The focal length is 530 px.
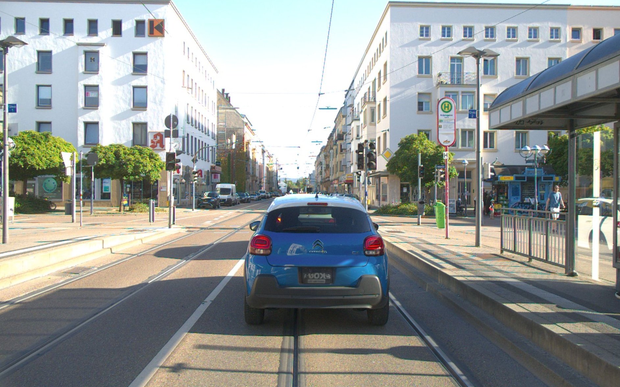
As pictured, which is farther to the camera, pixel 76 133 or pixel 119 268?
pixel 76 133

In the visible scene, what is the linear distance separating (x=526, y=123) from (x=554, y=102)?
2.08m

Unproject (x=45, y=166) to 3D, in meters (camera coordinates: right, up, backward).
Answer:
(-18.45, 1.82, -37.24)

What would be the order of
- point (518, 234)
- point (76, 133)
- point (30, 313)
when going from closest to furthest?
point (30, 313) < point (518, 234) < point (76, 133)

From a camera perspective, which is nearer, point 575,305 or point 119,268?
point 575,305

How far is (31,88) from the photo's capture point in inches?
1871

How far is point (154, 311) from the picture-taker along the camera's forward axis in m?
6.88

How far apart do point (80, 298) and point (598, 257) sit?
7.55m

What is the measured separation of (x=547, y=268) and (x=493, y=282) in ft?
7.88

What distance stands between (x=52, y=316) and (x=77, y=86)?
151ft

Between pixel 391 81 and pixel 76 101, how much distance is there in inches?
1120

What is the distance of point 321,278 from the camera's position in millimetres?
5765

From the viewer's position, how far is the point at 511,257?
10380mm

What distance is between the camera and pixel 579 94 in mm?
5756

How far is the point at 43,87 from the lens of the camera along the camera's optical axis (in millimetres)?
47842

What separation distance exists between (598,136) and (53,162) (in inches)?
1465

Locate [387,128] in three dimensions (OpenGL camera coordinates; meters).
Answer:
(7.25, 5.78, -49.38)

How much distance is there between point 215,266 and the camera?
11.0 meters

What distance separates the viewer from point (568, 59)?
6.50 m

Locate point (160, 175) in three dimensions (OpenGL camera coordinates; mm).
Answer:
(-11303, 1278, -40320)

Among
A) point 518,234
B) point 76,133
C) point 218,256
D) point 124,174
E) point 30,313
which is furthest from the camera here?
point 76,133

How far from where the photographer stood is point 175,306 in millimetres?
7126

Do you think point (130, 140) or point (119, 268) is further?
point (130, 140)
